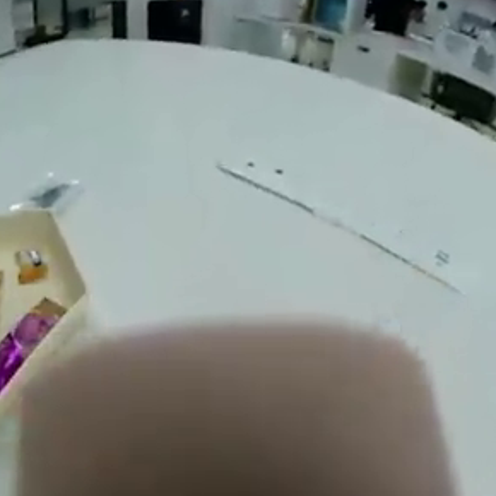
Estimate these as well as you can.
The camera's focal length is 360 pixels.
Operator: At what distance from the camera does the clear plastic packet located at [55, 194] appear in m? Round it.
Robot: 0.32 m
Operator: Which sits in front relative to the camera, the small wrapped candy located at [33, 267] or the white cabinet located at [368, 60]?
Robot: the small wrapped candy
